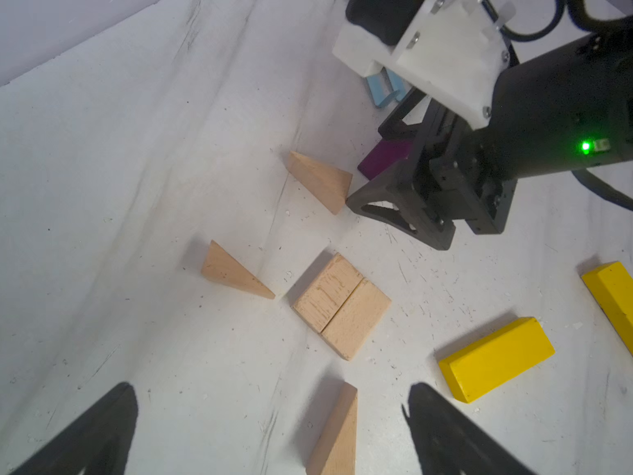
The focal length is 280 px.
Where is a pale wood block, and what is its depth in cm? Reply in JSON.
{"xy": [335, 282], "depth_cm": 22.9}
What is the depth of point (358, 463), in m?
0.209
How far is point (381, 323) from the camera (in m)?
0.238
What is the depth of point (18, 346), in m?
0.214
